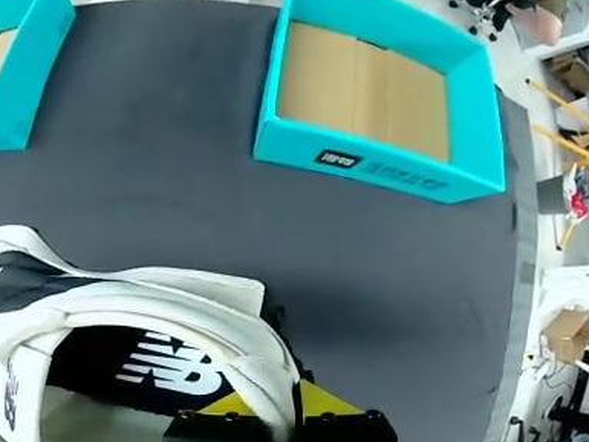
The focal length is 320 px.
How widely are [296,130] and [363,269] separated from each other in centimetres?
25.0

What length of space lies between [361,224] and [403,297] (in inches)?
5.68

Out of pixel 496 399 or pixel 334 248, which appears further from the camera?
pixel 496 399

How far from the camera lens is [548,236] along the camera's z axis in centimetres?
167.6

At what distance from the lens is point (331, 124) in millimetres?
510

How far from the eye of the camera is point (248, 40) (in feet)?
1.643

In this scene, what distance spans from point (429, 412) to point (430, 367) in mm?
99

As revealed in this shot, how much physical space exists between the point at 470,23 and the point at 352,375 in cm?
244.3

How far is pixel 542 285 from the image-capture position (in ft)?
5.280

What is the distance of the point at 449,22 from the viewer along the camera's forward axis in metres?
1.687

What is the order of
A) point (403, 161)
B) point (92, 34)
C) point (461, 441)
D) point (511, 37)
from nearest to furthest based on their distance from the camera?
point (403, 161) < point (92, 34) < point (461, 441) < point (511, 37)

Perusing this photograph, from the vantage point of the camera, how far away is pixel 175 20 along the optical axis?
0.476 metres

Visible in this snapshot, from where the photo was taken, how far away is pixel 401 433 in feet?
1.606

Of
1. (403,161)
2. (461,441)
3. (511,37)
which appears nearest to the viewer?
(403,161)

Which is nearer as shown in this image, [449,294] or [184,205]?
[184,205]

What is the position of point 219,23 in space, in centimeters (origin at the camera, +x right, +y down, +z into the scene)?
(-12.9, -36.4, 49.4)

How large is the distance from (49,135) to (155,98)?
0.629 feet

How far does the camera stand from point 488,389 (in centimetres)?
54.8

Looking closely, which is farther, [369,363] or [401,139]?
[401,139]

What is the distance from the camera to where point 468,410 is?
1.744 ft

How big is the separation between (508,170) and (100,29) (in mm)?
886

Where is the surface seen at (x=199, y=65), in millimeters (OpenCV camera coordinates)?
(-153, -265, 476)

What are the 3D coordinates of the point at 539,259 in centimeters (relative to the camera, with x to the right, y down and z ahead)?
(158.4, 18.5, 162.8)
